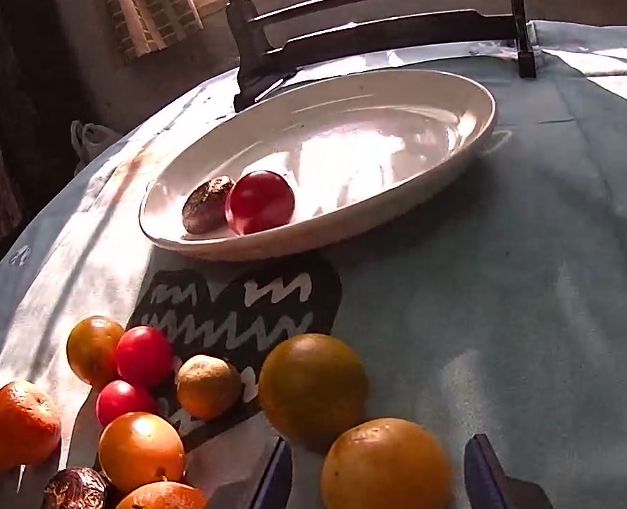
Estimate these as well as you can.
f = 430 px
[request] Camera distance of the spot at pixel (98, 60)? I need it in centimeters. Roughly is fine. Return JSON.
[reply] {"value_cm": 141}
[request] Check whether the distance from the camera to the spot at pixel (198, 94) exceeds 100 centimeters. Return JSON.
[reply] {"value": false}
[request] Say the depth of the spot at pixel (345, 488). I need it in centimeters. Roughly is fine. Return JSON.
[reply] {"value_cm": 11}
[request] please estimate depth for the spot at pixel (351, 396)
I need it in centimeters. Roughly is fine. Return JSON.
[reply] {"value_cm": 14}
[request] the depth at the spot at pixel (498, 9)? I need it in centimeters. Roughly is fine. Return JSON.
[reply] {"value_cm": 90}
